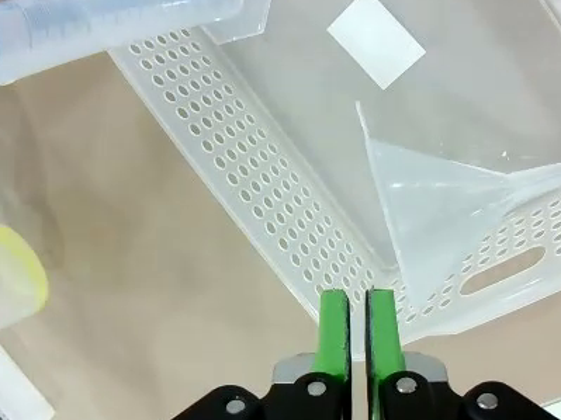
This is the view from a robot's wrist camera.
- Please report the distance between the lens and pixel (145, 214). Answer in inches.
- around 16.9 inches
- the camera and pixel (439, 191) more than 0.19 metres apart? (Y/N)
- Y
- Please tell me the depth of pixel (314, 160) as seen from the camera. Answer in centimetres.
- around 33.9 centimetres
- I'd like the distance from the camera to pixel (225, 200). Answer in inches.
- around 11.2 inches
